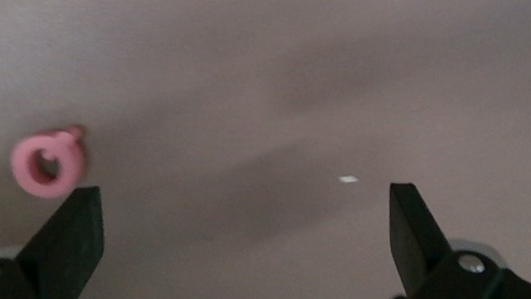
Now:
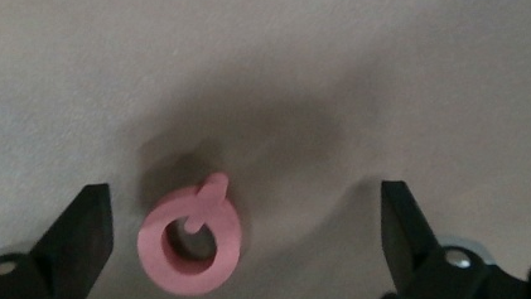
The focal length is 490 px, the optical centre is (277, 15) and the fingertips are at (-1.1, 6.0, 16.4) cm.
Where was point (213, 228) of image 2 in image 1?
[61, 160]
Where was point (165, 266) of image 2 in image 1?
[27, 176]
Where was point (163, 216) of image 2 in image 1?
[31, 145]
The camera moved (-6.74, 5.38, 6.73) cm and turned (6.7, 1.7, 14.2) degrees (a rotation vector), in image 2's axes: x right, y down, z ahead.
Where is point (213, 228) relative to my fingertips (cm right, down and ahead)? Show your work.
Same point in image 1: (61, 160)
Lens distortion: small
Without the rotation = (61, 160) rotated by (-6.7, -1.7, -14.2) degrees = (85, 281)
Disparity in x = 85 - 213 = -128 px
Pixels from centre = 85 - 277 = -192 px
Depth = (focal length * move right - pixels from centre * move ahead) / disparity = (490 * (-6.74) - (-192) * 6.73) / (-128) = (-3302.6 - (-1292.16)) / (-128) = -2010.44 / (-128) = 15.7 cm
Right of the camera = (x - centre x) * depth / focal length = (213 - 277) * 15.7 / 490 = -2.1 cm
Down from the camera = (y - centre y) * depth / focal length = (228 - 15) * 15.7 / 490 = 6.8 cm
From the fingertips = (right, down, depth) - fingertips = (-2.1, 6.8, 15.7) - (-1.1, 6.0, 16.4) = (-1.0, 0.8, -0.7) cm
Between the fingers? yes
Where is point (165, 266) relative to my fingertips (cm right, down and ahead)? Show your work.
Same point in image 1: (27, 176)
Lens distortion: small
Without the rotation = (27, 176) rotated by (-6.7, -1.7, -14.2) degrees = (52, 309)
Disparity in x = 52 - 165 = -113 px
Pixels from centre = 52 - 277 = -225 px
Depth = (focal length * move right - pixels from centre * move ahead) / disparity = (490 * (-6.74) - (-225) * 6.73) / (-113) = (-3302.6 - (-1514.25)) / (-113) = -1788.35 / (-113) = 15.8 cm
Right of the camera = (x - centre x) * depth / focal length = (165 - 277) * 15.8 / 490 = -3.6 cm
Down from the camera = (y - centre y) * depth / focal length = (266 - 15) * 15.8 / 490 = 8.1 cm
From the fingertips = (right, down, depth) - fingertips = (-3.6, 8.1, 15.8) - (-1.1, 6.0, 16.4) = (-2.5, 2.1, -0.6) cm
Between the fingers? no
